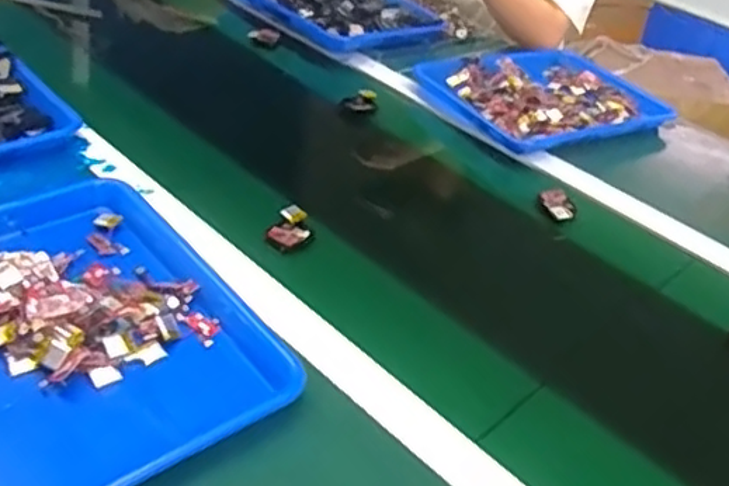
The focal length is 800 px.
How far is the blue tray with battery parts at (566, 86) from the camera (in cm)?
116.0
